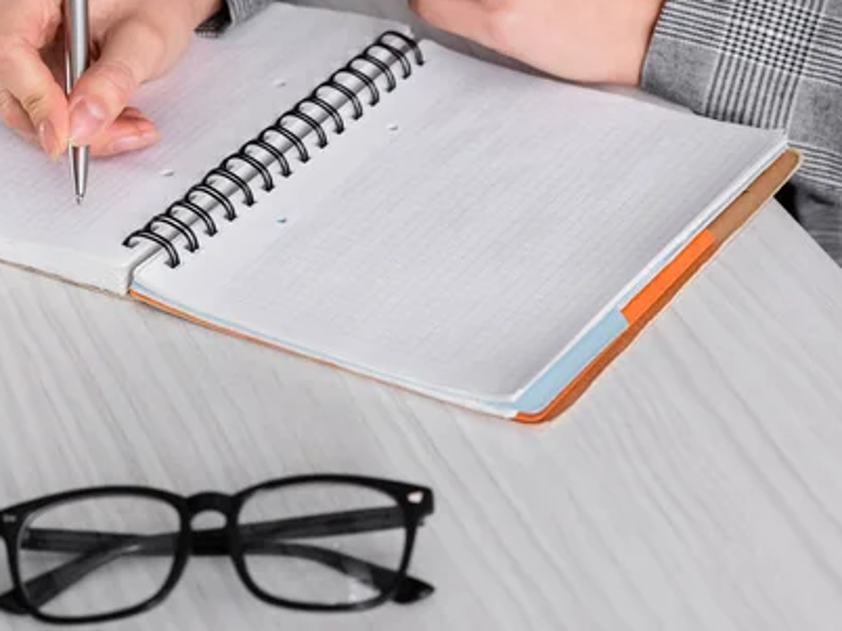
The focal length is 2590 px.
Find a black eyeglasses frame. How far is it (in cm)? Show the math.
Pixel: (220, 541)
Opposite edges: (7, 550), (417, 529)
Span in the image = √((417 - 7)² + (550 - 529)²) = 411 px
Actual span ≈ 13.1 cm
Distance from the camera = focal length · actual span / span in the image = 2590 · 13.1 / 411 = 82.6 cm
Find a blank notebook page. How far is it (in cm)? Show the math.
Pixel: (468, 227)
Opposite edges: (147, 296), (782, 139)
Span in the image = √((782 - 147)² + (296 - 139)²) = 654 px
Actual span ≈ 23.8 cm
Distance from the camera = focal length · actual span / span in the image = 2590 · 23.8 / 654 = 94.3 cm
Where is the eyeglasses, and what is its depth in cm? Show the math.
Pixel: (256, 537)
Opposite edges: (9, 558), (415, 529)
Span in the image = √((415 - 9)² + (558 - 529)²) = 407 px
Actual span ≈ 13.0 cm
Distance from the camera = focal length · actual span / span in the image = 2590 · 13.0 / 407 = 82.7 cm
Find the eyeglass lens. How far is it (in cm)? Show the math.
Pixel: (97, 554)
Opposite edges: (21, 575), (176, 533)
Span in the image = √((176 - 21)² + (575 - 533)²) = 161 px
Actual span ≈ 5.1 cm
Distance from the camera = focal length · actual span / span in the image = 2590 · 5.1 / 161 = 82.0 cm
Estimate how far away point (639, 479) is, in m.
0.854
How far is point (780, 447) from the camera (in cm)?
86.3
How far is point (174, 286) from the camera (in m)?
0.926
